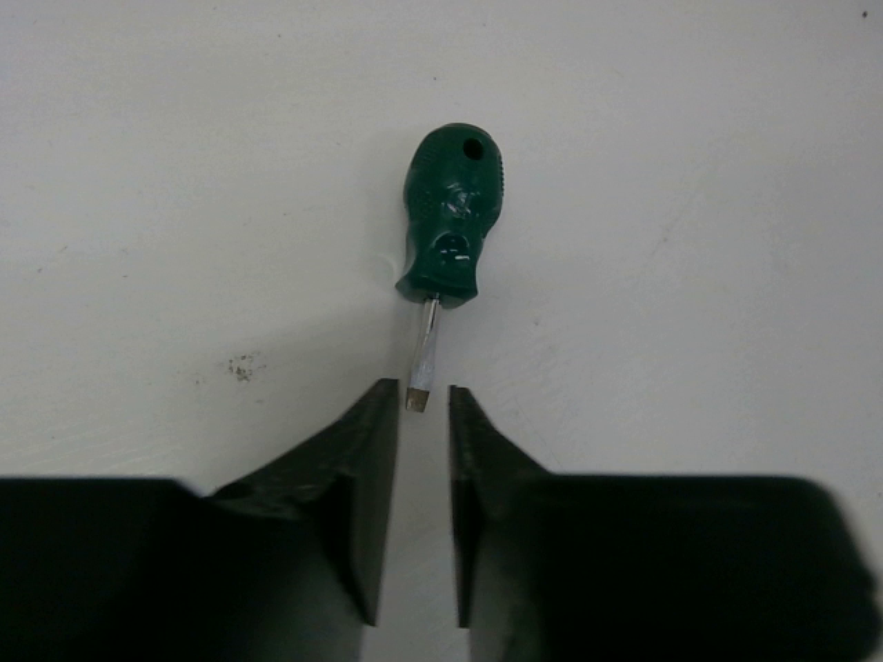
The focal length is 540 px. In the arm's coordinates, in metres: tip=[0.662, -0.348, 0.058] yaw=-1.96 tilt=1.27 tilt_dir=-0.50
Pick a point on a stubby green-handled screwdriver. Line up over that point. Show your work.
Stubby green-handled screwdriver: pixel (451, 221)
Where the gripper would land: (399, 412)
Error right in the image ≈ 0.008 m
Error up in the image ≈ 0.055 m
Image right, in the arm's axes = (cos(yaw), sin(yaw)) = (cos(-1.96), sin(-1.96)) = (-0.379, -0.925)
Image up, in the arm's axes = (-sin(yaw), cos(yaw)) = (0.925, -0.379)
Move = error right * image right + error up * image up = 0.008 * (-0.379, -0.925) + 0.055 * (0.925, -0.379) = (0.048, -0.028) m
Target = tip + move = (0.662, -0.348) + (0.048, -0.028) = (0.710, -0.376) m
Distance to move = sqrt(0.048^2 + (-0.028)^2) = 0.056 m
Already lined up (within 0.02 m)? 0.056 >= 0.02, so no
